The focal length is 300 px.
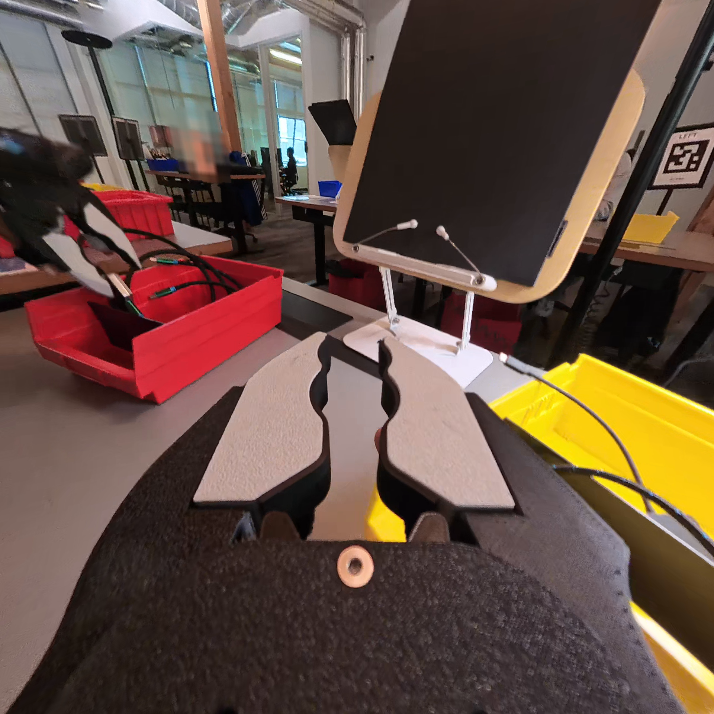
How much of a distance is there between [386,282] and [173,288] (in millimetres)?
380

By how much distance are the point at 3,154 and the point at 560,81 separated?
54.6cm

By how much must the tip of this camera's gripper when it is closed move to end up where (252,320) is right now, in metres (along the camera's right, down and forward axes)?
(-0.174, -0.053, 0.359)

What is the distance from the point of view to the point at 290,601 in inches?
1.78

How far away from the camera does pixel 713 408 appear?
4.877 feet

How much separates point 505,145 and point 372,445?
374mm

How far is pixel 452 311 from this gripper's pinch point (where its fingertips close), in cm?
171.0

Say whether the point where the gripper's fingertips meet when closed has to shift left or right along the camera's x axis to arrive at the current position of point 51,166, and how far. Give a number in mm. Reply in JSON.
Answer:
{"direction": "left", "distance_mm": 284}

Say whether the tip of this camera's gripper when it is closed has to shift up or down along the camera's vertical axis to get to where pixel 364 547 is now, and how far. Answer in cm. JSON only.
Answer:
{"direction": "down", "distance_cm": 4.1}

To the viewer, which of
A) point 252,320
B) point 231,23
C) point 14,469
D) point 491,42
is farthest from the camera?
point 231,23

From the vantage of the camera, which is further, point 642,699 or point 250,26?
point 250,26

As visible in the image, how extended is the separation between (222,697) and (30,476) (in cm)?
41.3

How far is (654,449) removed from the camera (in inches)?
11.50

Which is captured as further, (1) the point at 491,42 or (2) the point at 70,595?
(1) the point at 491,42

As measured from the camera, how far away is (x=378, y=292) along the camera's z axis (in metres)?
2.34

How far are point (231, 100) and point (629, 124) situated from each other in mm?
4976

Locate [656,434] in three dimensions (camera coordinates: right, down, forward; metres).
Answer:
(0.289, 0.075, 0.289)

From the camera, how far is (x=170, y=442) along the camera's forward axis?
34.1 centimetres

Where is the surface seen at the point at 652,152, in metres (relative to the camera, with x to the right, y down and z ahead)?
(0.810, -0.562, 0.822)

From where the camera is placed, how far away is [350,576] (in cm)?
5.1

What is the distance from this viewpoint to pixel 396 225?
42.1 centimetres

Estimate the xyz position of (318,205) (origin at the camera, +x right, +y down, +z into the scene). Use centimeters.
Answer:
(-26.2, -102.0, 201.6)

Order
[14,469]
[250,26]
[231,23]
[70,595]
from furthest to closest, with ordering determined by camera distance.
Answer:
[250,26] → [231,23] → [14,469] → [70,595]

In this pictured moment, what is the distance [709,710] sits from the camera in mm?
181

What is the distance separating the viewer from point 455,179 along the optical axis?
37.3 cm

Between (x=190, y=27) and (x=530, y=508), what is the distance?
6.59m

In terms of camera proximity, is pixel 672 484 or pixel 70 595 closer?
pixel 70 595
